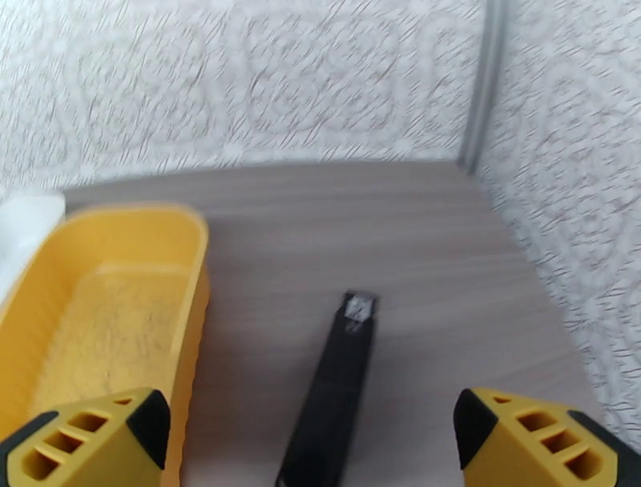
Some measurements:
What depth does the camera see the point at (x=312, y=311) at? 10.2 in
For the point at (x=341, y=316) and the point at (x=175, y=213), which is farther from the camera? the point at (x=175, y=213)
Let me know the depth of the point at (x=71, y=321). 8.9 in
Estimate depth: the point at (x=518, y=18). 11.7 in
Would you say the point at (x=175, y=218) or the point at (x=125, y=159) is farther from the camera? the point at (x=125, y=159)
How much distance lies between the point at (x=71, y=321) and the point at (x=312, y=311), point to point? 8.4 in
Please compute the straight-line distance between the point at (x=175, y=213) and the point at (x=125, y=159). 10.6 in
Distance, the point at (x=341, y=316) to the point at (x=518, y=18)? 17.4 in
